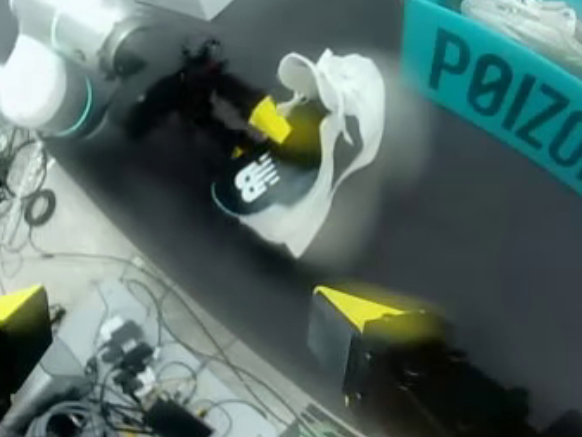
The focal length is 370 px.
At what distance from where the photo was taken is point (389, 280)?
40.8 cm

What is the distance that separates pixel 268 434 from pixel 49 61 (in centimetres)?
105.5

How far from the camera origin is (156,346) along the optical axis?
104.3cm

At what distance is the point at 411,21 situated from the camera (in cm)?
38.5

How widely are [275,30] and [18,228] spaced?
5.158 feet

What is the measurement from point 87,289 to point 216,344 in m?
0.609

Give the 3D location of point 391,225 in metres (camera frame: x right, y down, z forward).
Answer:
(0.122, 0.011, 0.431)

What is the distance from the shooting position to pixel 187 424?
937mm

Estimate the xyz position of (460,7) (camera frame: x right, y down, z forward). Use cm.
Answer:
(33.0, -34.1, 52.2)

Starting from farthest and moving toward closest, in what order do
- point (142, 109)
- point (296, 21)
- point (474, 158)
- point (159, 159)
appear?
1. point (296, 21)
2. point (159, 159)
3. point (474, 158)
4. point (142, 109)

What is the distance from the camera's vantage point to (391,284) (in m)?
0.407

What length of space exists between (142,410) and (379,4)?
120.2cm

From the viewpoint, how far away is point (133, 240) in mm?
464

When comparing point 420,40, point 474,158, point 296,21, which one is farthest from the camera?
point 296,21

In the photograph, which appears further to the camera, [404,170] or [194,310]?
[194,310]

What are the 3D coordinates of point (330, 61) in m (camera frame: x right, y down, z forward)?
(0.059, -0.194, 0.434)

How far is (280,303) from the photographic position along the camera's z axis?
41.5 centimetres

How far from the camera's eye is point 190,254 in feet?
1.469

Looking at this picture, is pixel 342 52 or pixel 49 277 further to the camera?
pixel 49 277

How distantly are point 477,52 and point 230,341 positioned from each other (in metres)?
0.973

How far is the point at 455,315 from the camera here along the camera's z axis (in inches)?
15.11

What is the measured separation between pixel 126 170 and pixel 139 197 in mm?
57

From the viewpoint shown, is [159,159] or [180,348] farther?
[180,348]
